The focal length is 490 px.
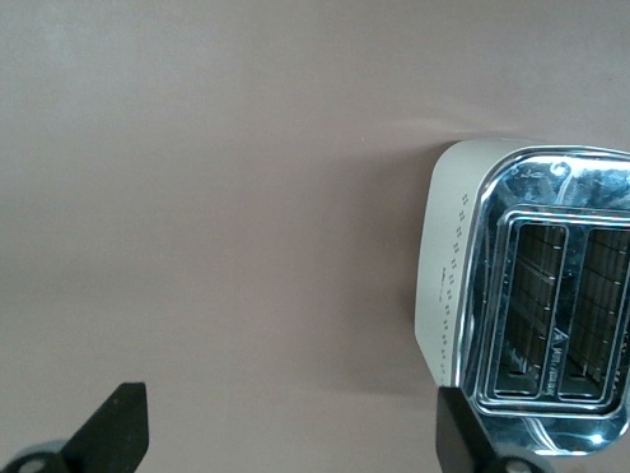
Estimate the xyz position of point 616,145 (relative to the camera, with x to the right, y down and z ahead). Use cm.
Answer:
(32.4, -9.7, 51.3)

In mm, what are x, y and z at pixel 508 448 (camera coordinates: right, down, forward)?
(153, 167, 389)

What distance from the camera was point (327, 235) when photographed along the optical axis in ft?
1.77

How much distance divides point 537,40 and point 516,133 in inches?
3.78

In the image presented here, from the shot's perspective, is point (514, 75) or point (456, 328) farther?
point (514, 75)

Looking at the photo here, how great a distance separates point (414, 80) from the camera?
0.50 meters

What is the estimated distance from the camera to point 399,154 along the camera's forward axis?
1.700 ft

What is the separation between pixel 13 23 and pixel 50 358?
364mm

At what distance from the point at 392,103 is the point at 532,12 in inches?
6.65

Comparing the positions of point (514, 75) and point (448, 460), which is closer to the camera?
point (448, 460)

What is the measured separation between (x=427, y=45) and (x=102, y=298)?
0.45 metres

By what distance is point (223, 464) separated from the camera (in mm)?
604

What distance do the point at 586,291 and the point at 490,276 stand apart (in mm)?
111

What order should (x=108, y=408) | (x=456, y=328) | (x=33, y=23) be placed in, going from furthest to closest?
(x=33, y=23)
(x=456, y=328)
(x=108, y=408)

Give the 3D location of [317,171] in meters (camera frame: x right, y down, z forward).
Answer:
(0.003, -0.069, 0.523)

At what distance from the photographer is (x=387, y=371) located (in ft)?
1.89

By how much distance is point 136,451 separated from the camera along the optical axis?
145mm

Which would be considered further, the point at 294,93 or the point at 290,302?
the point at 290,302

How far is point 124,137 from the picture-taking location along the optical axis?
1.697ft

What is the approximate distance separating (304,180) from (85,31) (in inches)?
10.54

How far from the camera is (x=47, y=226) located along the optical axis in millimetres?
540

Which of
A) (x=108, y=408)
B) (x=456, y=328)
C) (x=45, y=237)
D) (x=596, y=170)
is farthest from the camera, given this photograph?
(x=45, y=237)

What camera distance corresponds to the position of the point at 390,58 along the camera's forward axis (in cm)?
49.6
